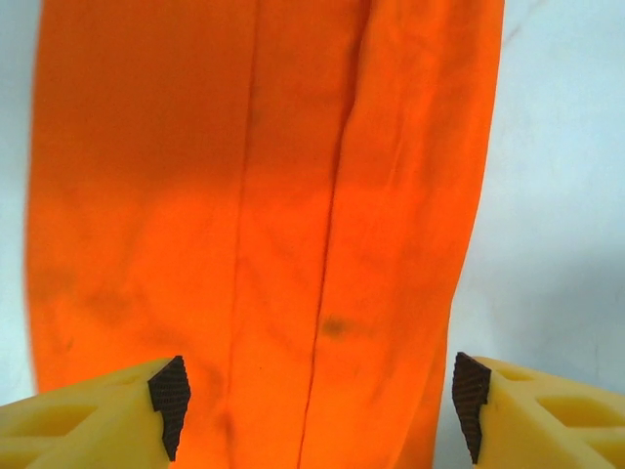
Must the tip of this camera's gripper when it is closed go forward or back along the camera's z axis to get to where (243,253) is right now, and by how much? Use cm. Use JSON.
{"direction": "forward", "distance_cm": 9.6}

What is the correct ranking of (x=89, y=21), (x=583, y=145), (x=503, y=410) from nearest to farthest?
(x=503, y=410) < (x=89, y=21) < (x=583, y=145)

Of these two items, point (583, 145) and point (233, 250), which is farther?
point (583, 145)

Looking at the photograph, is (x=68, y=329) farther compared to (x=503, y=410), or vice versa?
(x=68, y=329)

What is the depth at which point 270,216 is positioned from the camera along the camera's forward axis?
0.623ft

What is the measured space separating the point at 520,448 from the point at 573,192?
211mm

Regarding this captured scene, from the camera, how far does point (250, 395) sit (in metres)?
0.198

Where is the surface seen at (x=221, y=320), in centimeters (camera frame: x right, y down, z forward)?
(-4.6, 4.3, 19.2)

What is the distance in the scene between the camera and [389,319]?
205 mm

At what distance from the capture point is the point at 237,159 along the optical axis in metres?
0.186

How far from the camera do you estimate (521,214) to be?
0.729 ft

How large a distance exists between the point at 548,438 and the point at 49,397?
87mm

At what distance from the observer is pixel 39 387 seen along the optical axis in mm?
183

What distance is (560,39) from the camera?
219 mm

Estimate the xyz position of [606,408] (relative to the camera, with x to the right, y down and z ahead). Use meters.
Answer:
(0.051, 0.030, 0.065)

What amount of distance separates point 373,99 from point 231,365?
15.4 cm

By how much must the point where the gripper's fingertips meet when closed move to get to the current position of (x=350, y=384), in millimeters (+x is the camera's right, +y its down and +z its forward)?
(18, 46, 112)

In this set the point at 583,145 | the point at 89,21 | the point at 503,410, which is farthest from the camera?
the point at 583,145

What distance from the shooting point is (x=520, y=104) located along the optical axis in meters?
0.218

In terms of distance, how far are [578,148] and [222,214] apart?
210 mm

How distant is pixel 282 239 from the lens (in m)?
0.192

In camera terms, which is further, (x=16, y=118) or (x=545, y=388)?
(x=16, y=118)

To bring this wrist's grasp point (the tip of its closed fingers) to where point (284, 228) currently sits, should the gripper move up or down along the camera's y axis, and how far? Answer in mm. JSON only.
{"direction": "up", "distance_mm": 38}

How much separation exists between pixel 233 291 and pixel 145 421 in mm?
117

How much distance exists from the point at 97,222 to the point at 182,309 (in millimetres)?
57

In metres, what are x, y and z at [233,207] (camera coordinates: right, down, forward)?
(-0.038, -0.013, 0.187)

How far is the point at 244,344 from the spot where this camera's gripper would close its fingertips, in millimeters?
110
